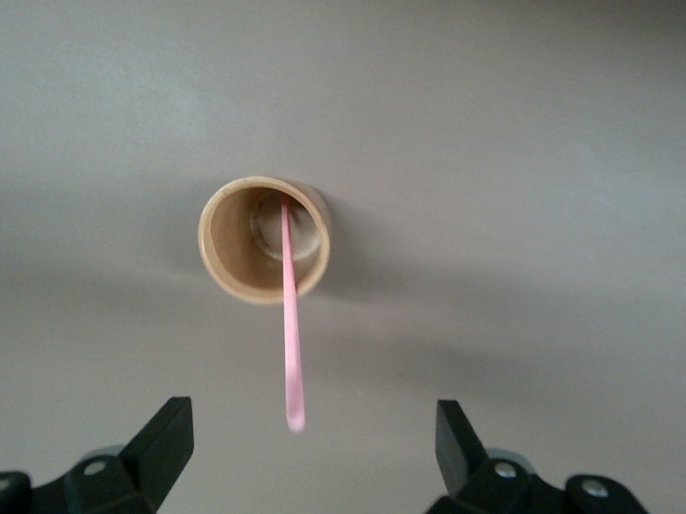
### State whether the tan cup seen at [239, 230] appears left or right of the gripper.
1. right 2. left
2. left

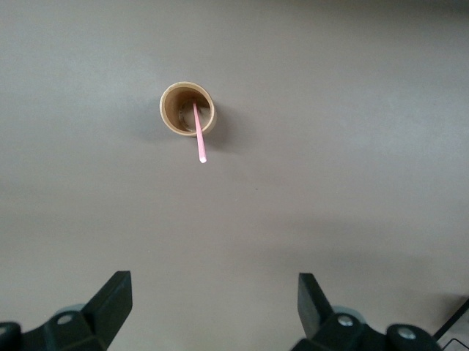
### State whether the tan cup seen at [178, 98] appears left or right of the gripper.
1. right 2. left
2. left

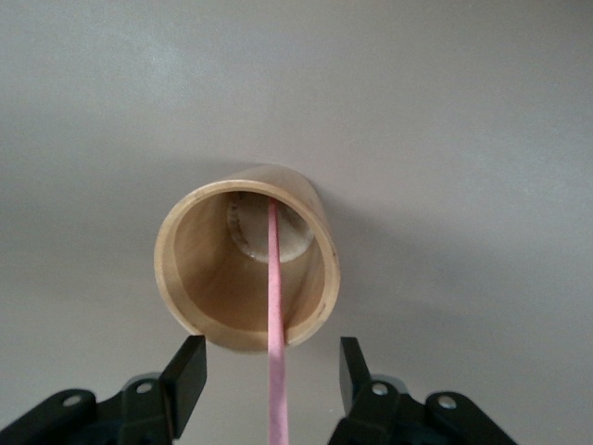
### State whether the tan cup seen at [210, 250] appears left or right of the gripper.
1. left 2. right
1. left

